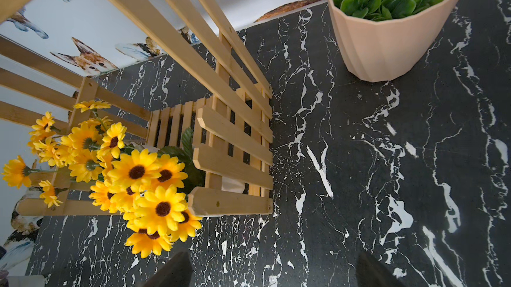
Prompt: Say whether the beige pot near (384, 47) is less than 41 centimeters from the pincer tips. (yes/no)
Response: yes

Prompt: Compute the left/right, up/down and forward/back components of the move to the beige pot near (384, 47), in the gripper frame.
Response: right 11.9 centimeters, then up 8.5 centimeters, then forward 17.6 centimeters

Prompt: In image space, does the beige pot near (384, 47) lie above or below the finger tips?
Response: above

